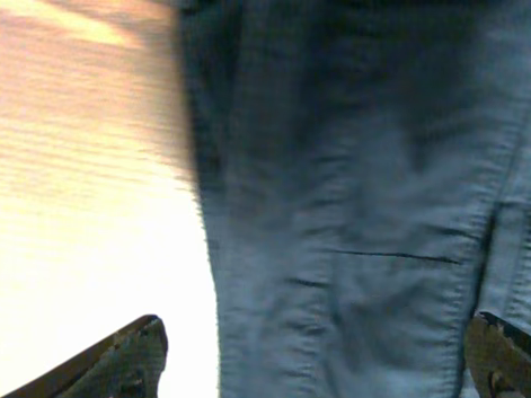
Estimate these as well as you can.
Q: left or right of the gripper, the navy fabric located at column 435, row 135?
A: Right, no doubt.
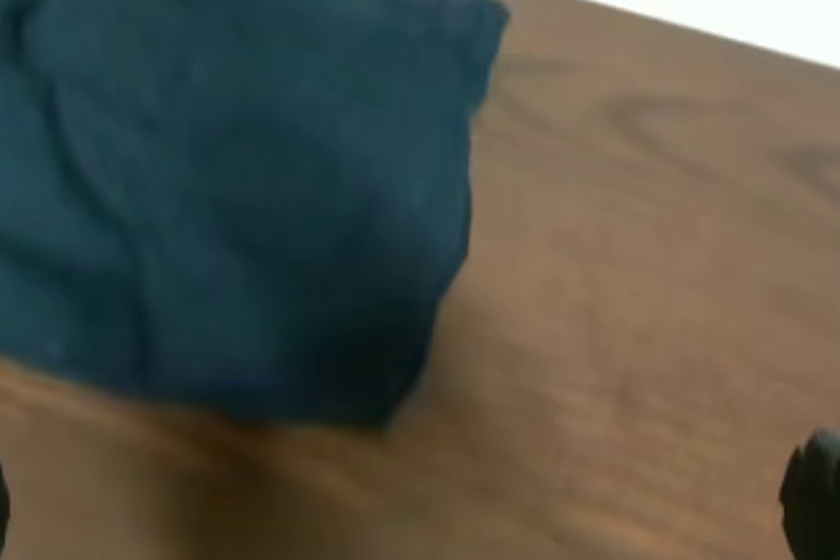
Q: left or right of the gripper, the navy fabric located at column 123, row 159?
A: Left, no doubt.
